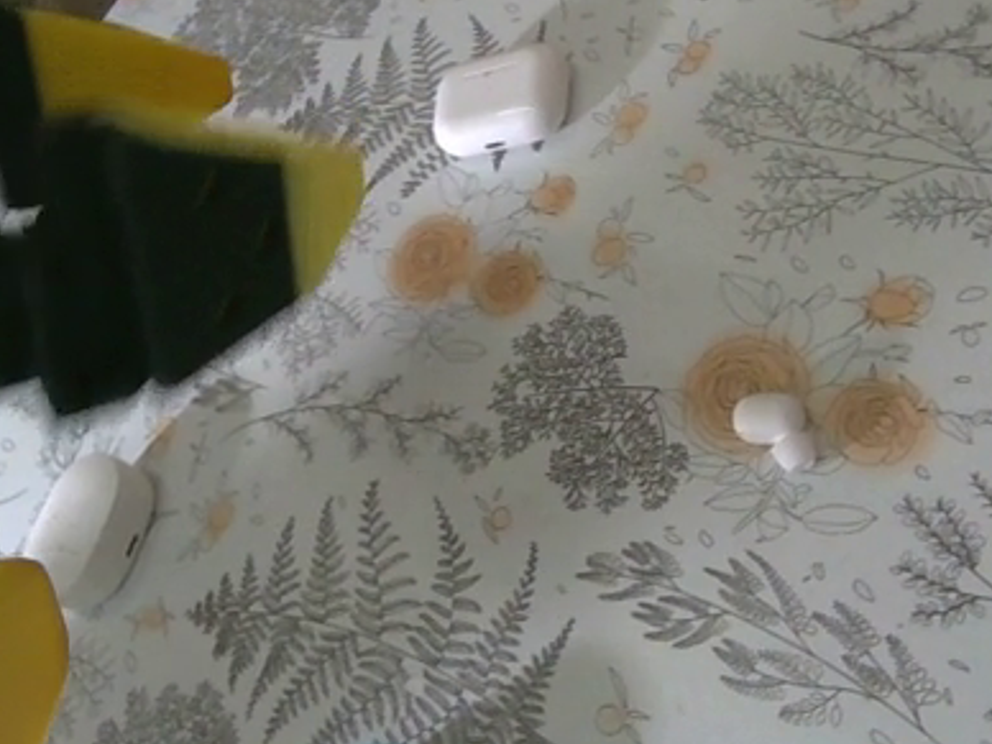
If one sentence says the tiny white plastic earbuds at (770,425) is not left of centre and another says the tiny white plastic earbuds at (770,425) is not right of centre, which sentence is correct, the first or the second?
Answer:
The first.
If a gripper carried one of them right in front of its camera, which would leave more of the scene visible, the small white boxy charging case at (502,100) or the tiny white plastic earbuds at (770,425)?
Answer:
The tiny white plastic earbuds.
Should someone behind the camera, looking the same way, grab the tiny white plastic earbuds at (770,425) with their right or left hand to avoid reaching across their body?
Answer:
Right.
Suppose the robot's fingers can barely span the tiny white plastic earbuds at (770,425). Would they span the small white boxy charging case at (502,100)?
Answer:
No.
